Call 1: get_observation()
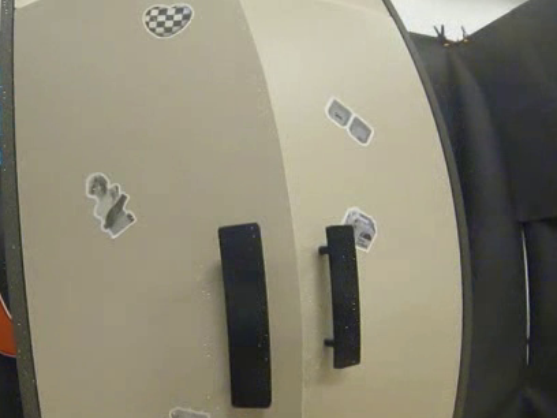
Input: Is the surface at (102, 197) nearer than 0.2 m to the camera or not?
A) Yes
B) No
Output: B) No
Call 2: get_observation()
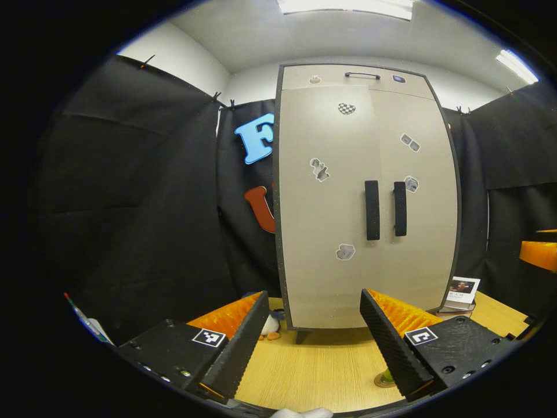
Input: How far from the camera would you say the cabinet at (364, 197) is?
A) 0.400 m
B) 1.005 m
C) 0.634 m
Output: A) 0.400 m
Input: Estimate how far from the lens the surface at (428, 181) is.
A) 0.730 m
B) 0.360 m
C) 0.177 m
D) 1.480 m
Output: B) 0.360 m
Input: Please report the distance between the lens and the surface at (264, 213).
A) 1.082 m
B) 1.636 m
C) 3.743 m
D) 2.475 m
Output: A) 1.082 m
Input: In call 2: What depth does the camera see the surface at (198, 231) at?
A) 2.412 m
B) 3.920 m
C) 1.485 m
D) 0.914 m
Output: D) 0.914 m
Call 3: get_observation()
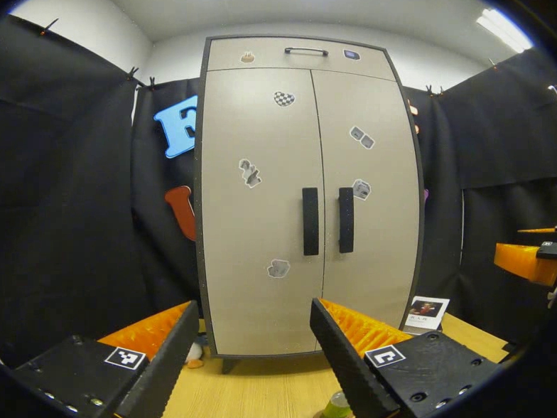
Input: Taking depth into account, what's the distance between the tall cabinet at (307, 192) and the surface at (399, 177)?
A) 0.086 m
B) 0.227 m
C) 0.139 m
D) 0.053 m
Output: B) 0.227 m
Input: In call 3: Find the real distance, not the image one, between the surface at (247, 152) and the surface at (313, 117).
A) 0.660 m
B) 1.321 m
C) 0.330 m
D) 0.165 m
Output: D) 0.165 m
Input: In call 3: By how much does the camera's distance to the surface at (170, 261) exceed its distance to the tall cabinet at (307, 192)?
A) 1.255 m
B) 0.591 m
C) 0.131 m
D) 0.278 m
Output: B) 0.591 m
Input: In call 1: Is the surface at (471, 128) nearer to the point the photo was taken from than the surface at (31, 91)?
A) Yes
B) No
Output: B) No
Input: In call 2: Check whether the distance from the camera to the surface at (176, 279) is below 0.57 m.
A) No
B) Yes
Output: A) No
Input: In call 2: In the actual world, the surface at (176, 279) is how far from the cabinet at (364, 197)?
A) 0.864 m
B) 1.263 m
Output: A) 0.864 m
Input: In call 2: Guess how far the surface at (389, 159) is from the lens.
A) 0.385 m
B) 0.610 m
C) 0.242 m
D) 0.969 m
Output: A) 0.385 m
